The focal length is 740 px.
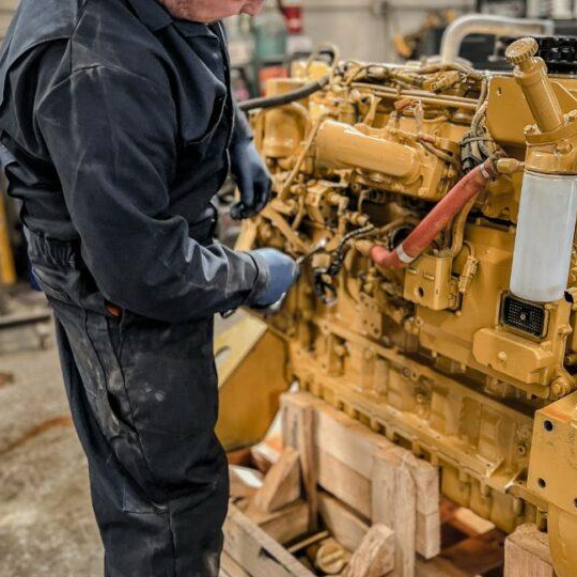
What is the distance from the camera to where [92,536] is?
270cm

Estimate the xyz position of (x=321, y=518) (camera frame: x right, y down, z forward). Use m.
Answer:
(0.11, 0.77, 2.48)

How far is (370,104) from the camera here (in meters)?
2.05

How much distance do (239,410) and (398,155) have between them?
1.22 metres

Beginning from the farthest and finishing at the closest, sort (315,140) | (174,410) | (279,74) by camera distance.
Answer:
(279,74), (315,140), (174,410)

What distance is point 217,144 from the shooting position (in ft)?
5.16

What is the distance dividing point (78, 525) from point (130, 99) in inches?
77.5

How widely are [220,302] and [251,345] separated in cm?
100

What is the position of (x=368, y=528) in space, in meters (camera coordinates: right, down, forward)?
(0.24, 0.73, 2.23)

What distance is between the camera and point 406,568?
2.05m

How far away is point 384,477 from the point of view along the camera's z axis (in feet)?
6.76

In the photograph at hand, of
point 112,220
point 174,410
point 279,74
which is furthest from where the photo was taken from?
point 279,74

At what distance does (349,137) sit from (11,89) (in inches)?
32.1

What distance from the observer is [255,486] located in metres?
2.72

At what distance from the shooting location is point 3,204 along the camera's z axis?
586cm

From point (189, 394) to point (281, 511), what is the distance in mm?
943

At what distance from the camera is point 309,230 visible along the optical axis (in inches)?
94.0

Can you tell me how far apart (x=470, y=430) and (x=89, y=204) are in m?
1.17

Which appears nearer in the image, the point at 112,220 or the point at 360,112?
the point at 112,220

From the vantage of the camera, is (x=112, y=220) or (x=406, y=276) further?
(x=406, y=276)

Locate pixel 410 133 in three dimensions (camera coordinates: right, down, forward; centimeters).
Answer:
(31, -39, 182)

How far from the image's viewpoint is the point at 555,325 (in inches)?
59.3
